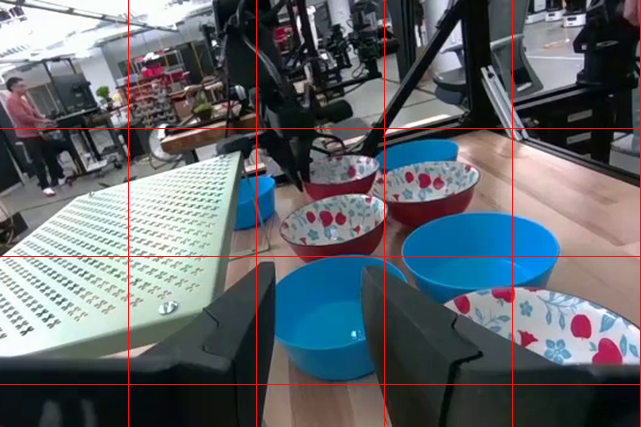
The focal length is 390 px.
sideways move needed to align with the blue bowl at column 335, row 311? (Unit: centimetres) From here, 3.3 cm right.
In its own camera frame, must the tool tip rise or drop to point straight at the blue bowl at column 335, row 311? The answer is down.
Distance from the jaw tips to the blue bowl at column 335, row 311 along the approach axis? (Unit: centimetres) 21.9 cm more.
